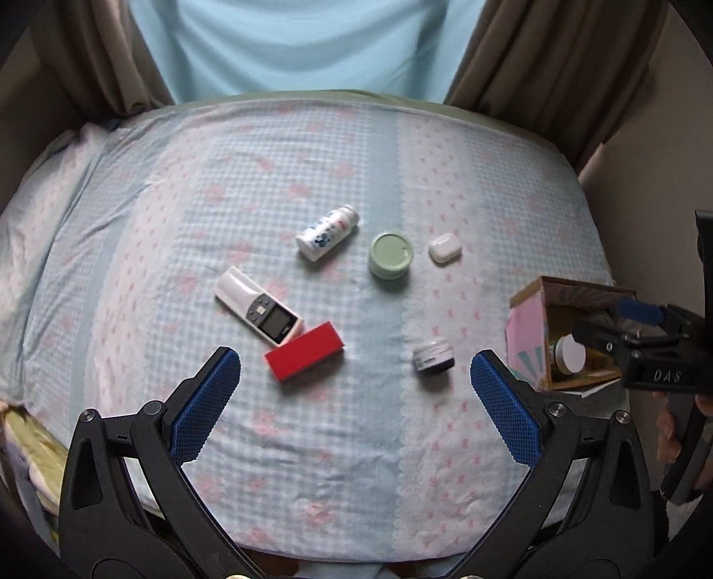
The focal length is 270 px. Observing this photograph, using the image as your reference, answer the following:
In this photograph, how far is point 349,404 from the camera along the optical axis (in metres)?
0.359

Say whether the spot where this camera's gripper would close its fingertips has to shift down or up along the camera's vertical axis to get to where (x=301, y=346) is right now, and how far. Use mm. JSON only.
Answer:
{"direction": "down", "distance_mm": 64}

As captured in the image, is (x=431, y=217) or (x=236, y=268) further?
(x=431, y=217)

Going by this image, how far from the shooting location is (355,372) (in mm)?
380

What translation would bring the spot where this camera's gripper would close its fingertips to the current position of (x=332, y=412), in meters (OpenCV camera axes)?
(-0.034, 0.163, 0.221)

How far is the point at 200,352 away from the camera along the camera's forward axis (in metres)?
0.368

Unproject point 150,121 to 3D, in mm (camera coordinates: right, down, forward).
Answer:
(-647, -476, 579)

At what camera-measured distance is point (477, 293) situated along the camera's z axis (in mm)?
441

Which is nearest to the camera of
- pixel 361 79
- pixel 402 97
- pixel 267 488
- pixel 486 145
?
pixel 267 488

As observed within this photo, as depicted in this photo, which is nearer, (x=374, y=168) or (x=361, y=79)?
(x=374, y=168)

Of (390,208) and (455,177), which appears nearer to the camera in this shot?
(390,208)

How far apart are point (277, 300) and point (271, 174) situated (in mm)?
268

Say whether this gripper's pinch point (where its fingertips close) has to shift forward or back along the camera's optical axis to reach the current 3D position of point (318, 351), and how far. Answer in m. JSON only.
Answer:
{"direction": "forward", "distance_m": 0.223}

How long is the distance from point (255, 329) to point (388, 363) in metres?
0.207

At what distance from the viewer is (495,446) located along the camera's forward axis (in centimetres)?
32.9

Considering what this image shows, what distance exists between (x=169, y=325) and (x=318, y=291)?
267 millimetres

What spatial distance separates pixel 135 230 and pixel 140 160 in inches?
10.19

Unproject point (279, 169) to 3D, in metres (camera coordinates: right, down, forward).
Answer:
(-0.158, -0.213, 0.522)

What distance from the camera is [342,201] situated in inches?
19.58

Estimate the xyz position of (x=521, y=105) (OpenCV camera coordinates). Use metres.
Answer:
(0.535, -0.543, 0.646)

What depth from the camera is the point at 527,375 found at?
1.103 ft

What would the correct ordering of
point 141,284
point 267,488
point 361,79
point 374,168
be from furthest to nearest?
point 361,79
point 374,168
point 141,284
point 267,488

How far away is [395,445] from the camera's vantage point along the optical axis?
334 mm

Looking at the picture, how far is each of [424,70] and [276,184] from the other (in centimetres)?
72.1

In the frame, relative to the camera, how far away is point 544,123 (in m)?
0.682

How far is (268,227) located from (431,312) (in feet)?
1.030

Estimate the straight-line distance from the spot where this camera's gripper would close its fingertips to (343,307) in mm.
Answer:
292
